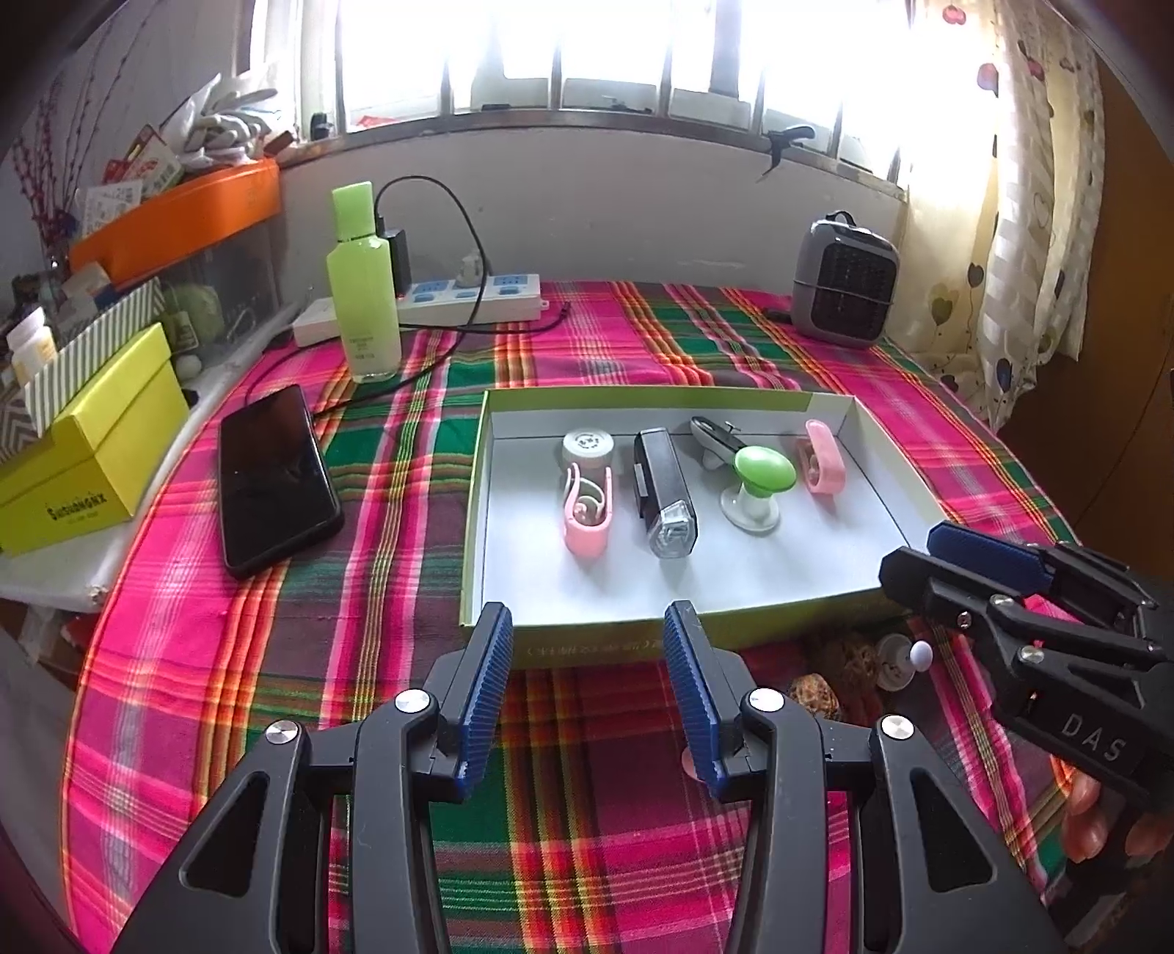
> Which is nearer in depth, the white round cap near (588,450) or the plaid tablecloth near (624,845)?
The plaid tablecloth
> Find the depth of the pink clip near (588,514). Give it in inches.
8.2 in
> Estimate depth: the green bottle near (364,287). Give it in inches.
10.5 in
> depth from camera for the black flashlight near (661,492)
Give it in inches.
7.9 in
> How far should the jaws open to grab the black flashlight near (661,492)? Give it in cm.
2.4 cm
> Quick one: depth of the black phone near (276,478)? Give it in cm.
22.0 cm
